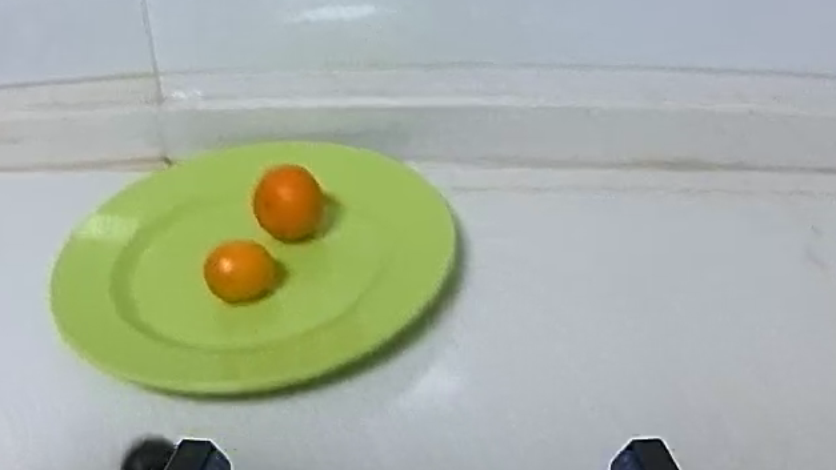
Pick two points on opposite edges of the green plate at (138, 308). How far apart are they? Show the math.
Actual span ≈ 21.4 cm
Edges: (52, 309), (453, 229)
Apparent span = √((453 − 52)² + (309 − 229)²) = 409 px
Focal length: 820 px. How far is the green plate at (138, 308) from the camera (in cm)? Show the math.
Distance from the camera = focal length × actual span ÷ apparent span = 820 × 21.4 ÷ 409 = 42.9 cm
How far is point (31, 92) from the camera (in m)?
0.539
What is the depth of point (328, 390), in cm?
36.4
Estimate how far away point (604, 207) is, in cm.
47.8
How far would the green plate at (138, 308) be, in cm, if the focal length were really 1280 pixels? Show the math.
Distance from the camera = focal length × actual span ÷ apparent span = 1280 × 21.4 ÷ 409 = 67.0 cm
